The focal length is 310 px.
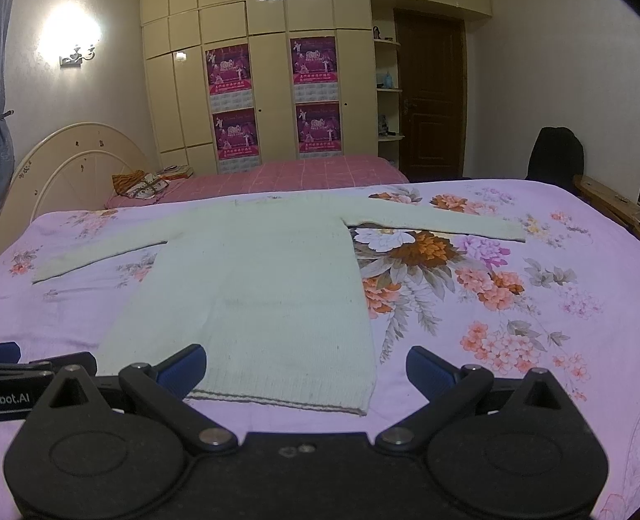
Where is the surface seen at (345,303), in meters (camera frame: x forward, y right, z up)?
(0.390, 0.033, -0.055)

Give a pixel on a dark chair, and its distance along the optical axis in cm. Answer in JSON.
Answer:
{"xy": [555, 156], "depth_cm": 169.7}

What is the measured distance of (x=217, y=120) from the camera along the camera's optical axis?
2.460 metres

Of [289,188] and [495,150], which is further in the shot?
[495,150]

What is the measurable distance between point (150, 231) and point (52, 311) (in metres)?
0.293

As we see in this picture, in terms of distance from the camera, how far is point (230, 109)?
2421mm

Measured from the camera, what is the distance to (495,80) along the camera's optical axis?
2.355 metres

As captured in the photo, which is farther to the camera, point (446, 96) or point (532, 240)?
point (446, 96)

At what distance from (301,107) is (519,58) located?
2105 mm

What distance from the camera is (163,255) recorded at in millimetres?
530

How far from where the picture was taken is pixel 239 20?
199.6 centimetres

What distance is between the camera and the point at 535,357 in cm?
28.2

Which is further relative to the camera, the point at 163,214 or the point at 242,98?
the point at 242,98

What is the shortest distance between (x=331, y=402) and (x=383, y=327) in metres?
0.123

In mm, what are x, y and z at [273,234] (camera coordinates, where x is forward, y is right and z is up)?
(571, -87, 47)

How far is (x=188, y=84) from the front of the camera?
2.245 m

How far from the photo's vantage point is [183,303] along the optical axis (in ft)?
1.326

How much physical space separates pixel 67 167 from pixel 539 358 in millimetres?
2050
